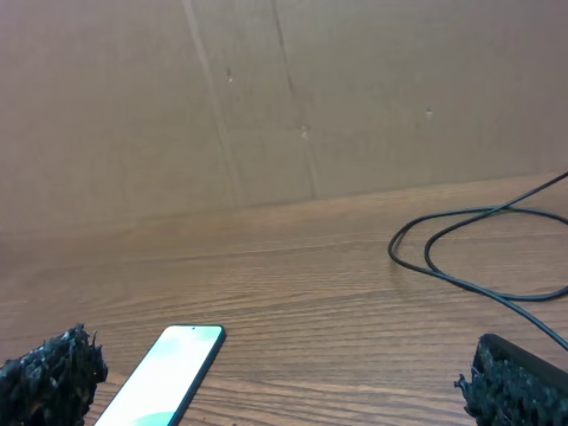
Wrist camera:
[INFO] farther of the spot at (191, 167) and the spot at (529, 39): spot at (191, 167)
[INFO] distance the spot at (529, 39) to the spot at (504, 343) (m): 0.54
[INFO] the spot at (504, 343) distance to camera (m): 0.08
